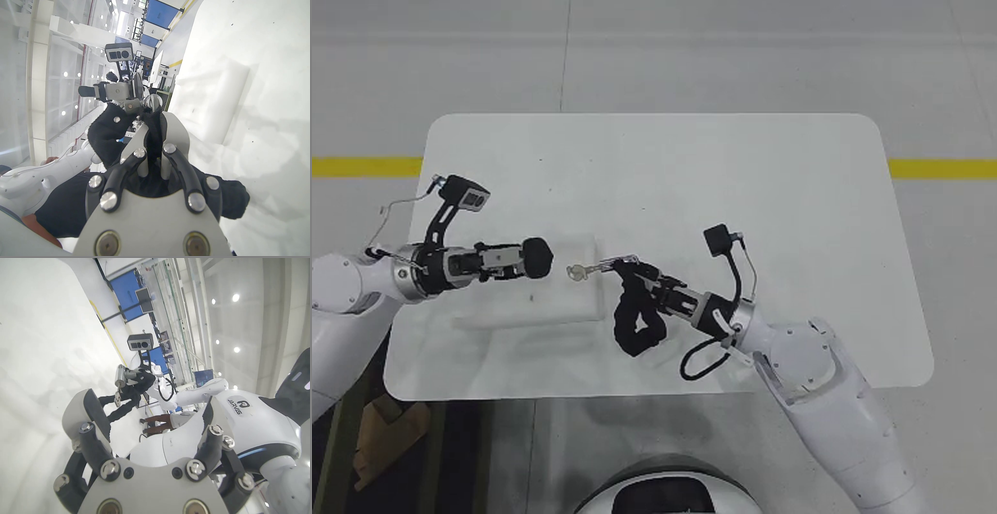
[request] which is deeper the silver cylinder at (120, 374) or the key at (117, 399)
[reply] The key.
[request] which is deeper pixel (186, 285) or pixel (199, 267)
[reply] Pixel (186, 285).
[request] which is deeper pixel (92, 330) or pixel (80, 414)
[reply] Pixel (92, 330).
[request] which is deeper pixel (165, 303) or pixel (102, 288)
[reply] Pixel (165, 303).
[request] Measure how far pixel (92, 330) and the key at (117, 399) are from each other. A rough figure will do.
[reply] About 0.4 m.
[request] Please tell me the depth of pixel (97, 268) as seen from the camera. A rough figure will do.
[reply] About 2.9 m.
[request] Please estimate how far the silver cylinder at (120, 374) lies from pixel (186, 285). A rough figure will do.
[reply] About 5.7 m.
